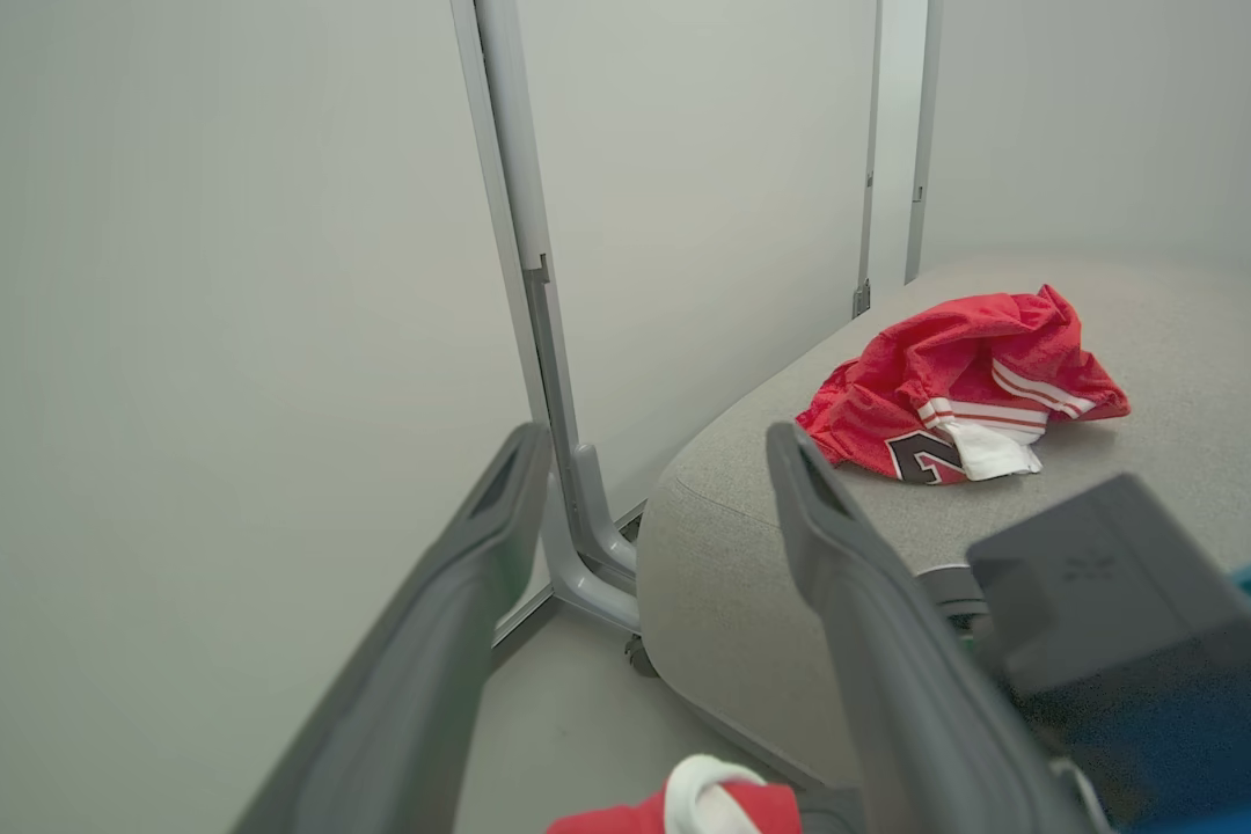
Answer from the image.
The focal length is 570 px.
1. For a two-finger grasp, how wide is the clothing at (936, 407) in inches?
5.0 inches or so.
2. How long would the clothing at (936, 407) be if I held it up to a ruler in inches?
It comes to about 7.1 inches.
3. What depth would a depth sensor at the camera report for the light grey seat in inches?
Roughly 16.4 inches from the viewpoint.
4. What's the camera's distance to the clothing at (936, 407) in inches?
About 15.6 inches.
